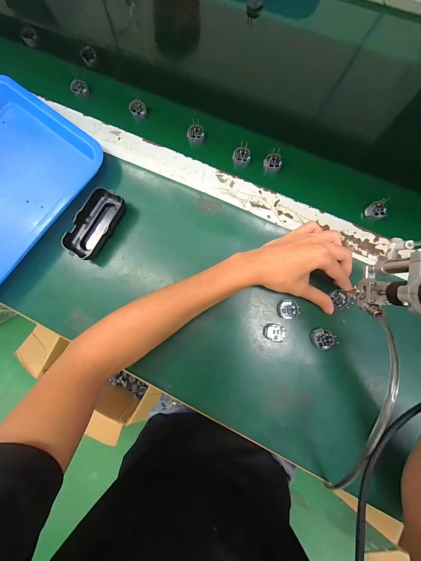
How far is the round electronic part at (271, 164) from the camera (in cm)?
35.2
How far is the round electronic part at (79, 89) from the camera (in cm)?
39.2
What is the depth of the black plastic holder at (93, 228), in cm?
34.1
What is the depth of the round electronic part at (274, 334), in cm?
31.5
